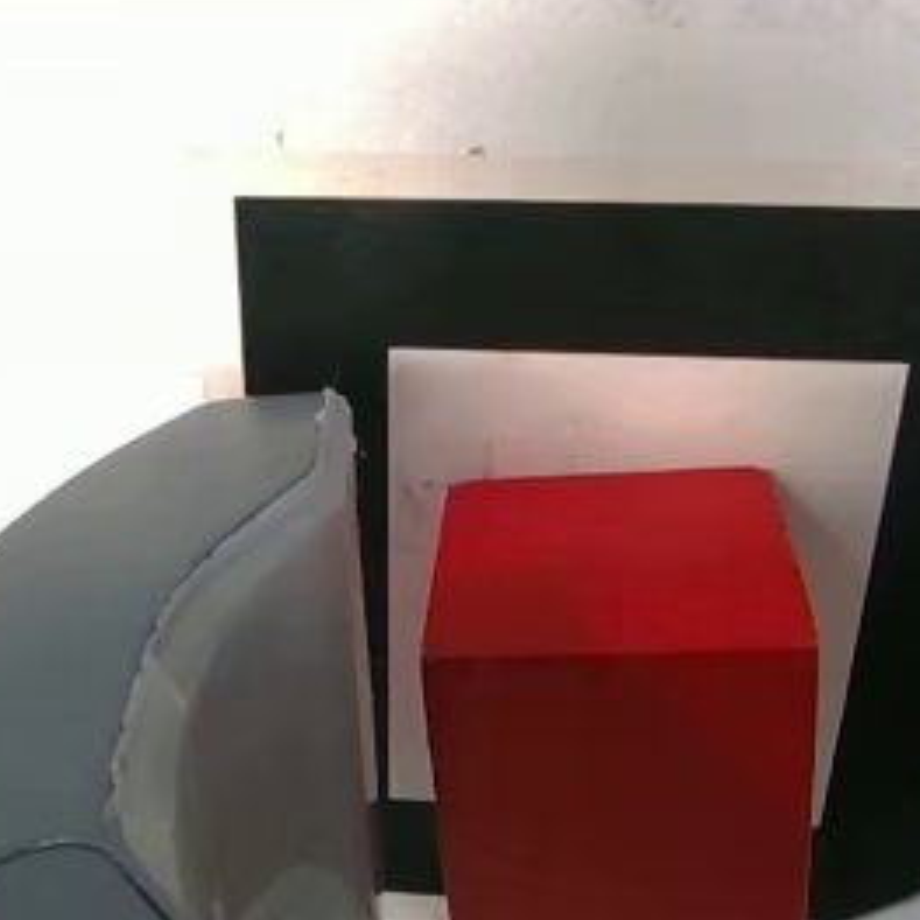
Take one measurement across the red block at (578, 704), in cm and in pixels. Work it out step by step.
Physical size ≈ 3.9 cm
Opposite edges: (428, 704), (813, 704)
Apparent size = 813 - 428 = 385 px
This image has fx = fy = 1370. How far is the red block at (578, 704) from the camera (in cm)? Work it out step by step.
Depth = focal length * physical size / apparent size = 1370 * 3.9 / 385 = 13.9 cm
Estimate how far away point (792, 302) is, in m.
0.158
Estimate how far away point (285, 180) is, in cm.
15.9
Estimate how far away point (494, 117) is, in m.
0.152
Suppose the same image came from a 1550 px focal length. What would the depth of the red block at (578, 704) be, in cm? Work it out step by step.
Depth = focal length * physical size / apparent size = 1550 * 3.9 / 385 = 15.7 cm
